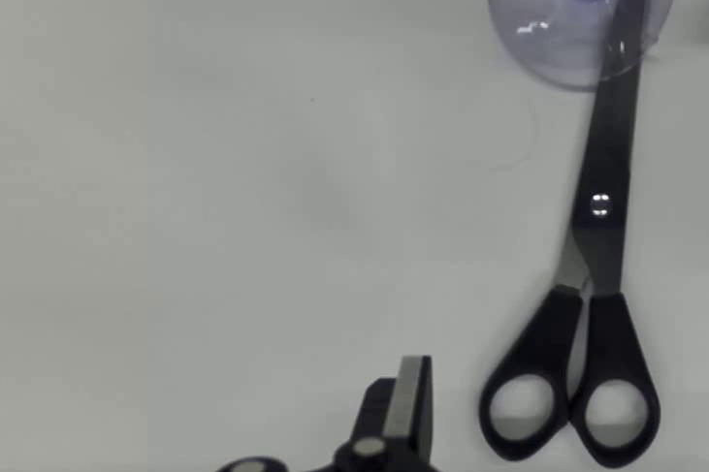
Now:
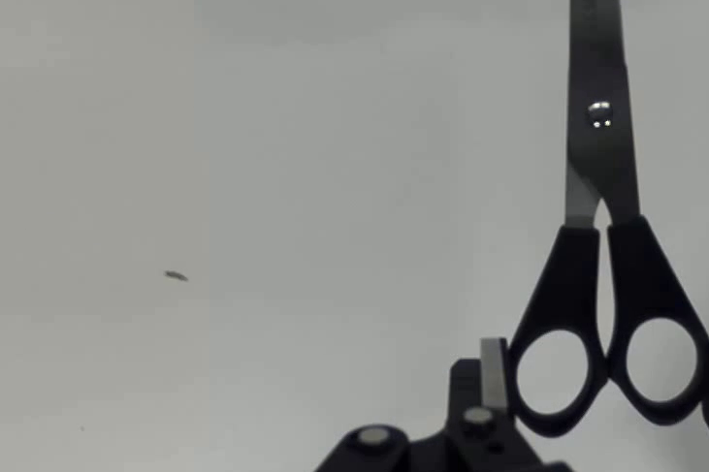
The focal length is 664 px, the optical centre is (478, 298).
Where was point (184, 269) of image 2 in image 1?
out of view
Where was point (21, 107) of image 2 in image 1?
[280, 414]
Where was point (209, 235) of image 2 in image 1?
out of view
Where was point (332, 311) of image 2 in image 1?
out of view
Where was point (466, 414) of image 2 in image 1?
on the gripper
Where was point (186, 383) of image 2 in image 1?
out of view
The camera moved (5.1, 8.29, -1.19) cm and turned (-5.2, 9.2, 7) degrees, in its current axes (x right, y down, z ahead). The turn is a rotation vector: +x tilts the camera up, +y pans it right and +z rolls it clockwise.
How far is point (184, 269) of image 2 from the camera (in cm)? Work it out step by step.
Match in image 1: out of view, so can't triangulate
Depth ~ 23.0 cm
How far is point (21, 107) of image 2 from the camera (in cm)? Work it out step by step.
Match in image 1: (280, 414)
Lens distortion: small
Corrected for the turn = (280, 414) rotated by (5.2, -9.2, -7) degrees = (174, 389)
Shift in y = 389 - 107 = 282 px
Pixels from centre = 389 - 298 = 91 px
Depth = (focal length * move down - pixels from centre * move ahead) / shift = (664 * 8.29 - 91 * (-1.19)) / 282 = (5504.56 - (-108.29)) / 282 = 5612.85 / 282 = 19.9 cm
